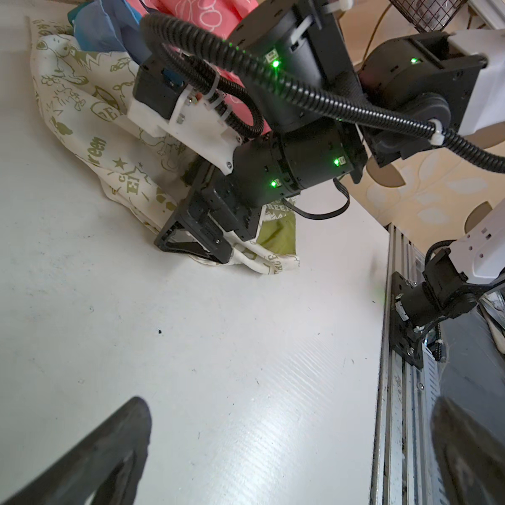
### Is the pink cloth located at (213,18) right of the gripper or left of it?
left

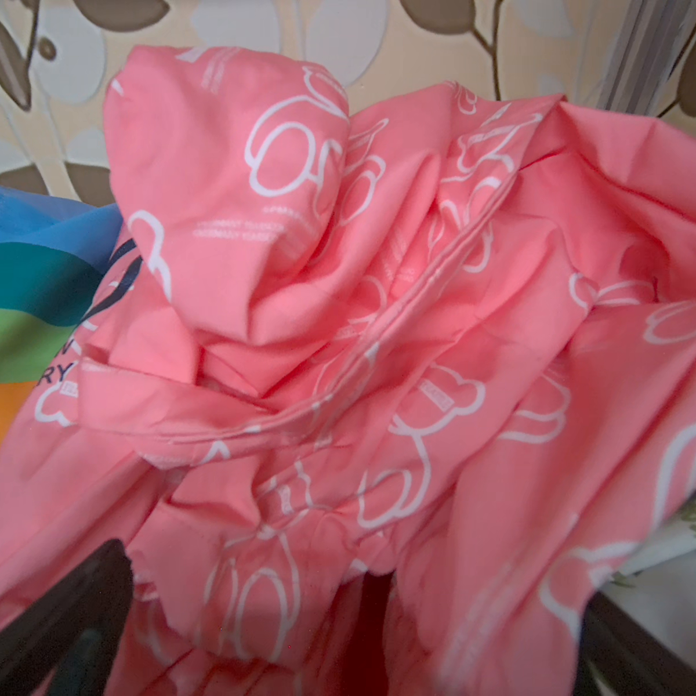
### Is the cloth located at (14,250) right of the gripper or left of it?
left

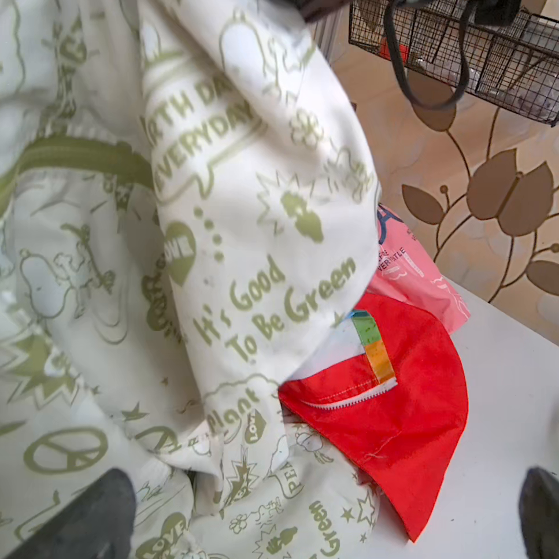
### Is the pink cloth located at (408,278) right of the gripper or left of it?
right

